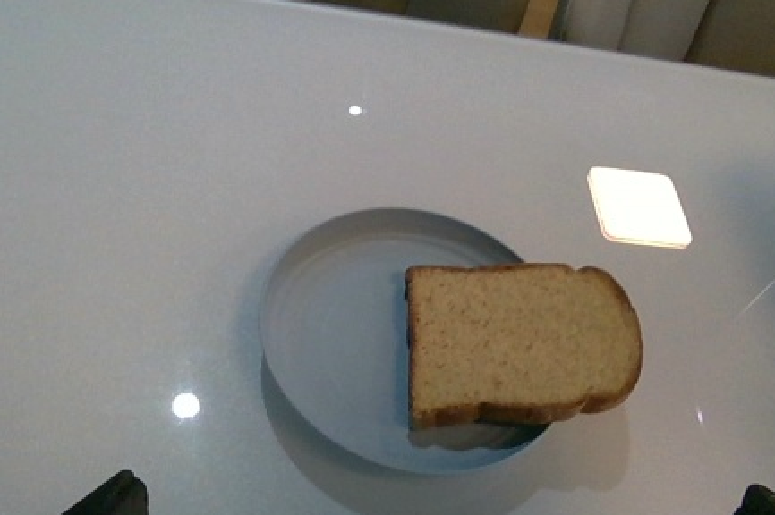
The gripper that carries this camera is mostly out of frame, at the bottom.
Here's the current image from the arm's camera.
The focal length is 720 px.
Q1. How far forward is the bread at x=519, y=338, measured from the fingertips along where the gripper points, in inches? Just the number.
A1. 12.1

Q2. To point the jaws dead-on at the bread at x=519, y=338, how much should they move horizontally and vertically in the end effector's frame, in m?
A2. right by 0.083, down by 0.144

